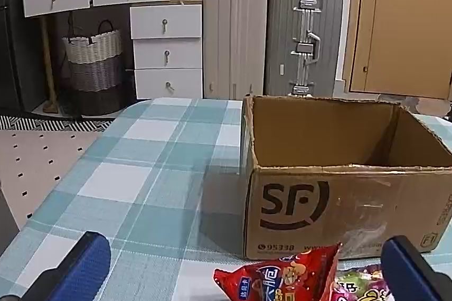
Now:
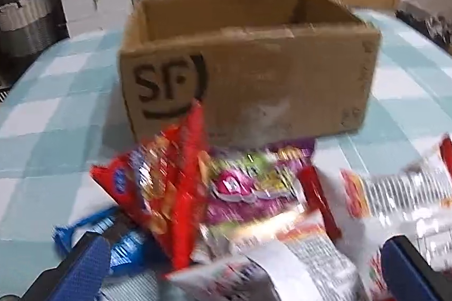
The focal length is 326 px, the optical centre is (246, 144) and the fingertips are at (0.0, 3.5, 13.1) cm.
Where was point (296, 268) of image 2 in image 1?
out of view
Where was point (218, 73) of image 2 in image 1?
[337, 199]
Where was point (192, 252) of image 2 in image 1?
out of view
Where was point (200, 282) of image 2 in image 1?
out of view
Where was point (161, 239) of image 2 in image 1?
out of view
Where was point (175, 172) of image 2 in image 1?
[309, 297]
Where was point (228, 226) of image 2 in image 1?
out of view
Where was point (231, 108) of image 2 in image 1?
[338, 228]
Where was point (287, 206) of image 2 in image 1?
out of view
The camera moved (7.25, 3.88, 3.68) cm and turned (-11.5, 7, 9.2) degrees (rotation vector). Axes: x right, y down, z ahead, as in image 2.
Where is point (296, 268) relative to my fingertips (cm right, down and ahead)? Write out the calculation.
Match in image 1: out of view, so can't triangulate
Depth ≈ 12.4 cm
Right of the camera ≈ 2.1 cm
Down from the camera ≈ 5.0 cm
From the fingertips = (right, down, depth) − fingertips = (2.1, 5.0, 12.4) − (0.0, 3.5, 13.1) = (2.1, 1.5, -0.7) cm
Between the fingers? maybe
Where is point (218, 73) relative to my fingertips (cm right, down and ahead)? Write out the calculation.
Match in image 1: (337, 199)
Lens distortion: small
Corrected for the turn = (337, 199) rotated by (11.5, -7, -9.2) degrees = (297, 121)
Disparity in x = 297 − 218 = 79 px
Pixels from centre = 297 − 246 = 51 px
Depth = (focal length × move right − pixels from centre × move ahead) ÷ disparity = (326 × 7.25 − 51 × 3.68) ÷ 79 = (2363.5 − 187.68) ÷ 79 = 2175.82 ÷ 79 = 27.5 cm
Right of the camera = (x − centre x) × depth ÷ focal length = (218 − 246) × 27.5 ÷ 326 = -2.4 cm
Down from the camera = (y − centre y) × depth ÷ focal length = (73 − 144) × 27.5 ÷ 326 = -6.0 cm
From the fingertips = (right, down, depth) − fingertips = (-2.4, -6.0, 27.5) − (0.0, 3.5, 13.1) = (-2.4, -9.5, 14.4) cm
Between the fingers? no
